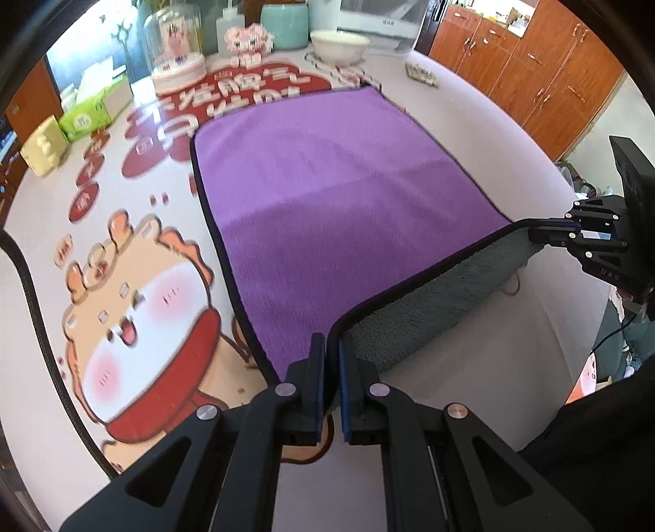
[INFO] which farther point column 297, row 426 vs point column 412, row 477: point column 297, row 426
[INFO] point column 338, row 123 depth estimate (m): 0.260
[INFO] lens-to-point column 344, row 208 distance (m): 0.209
[INFO] point column 259, row 181 depth from viewpoint (m): 0.211
